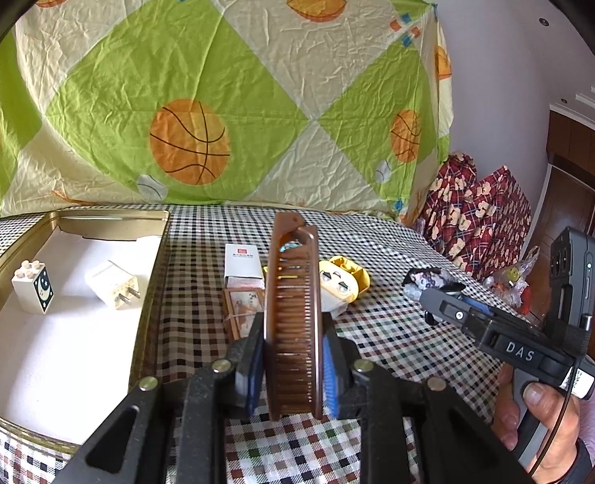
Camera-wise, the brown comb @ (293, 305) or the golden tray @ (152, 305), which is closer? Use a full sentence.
In this photo, of the brown comb @ (293, 305) and the golden tray @ (152, 305), the one closer to the camera is the brown comb.
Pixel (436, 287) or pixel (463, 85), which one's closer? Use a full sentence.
Pixel (463, 85) and pixel (436, 287) differ in depth, and the closer of them is pixel (436, 287).
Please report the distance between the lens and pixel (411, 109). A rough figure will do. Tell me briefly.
The camera is separated from pixel (411, 109) by 562 mm.
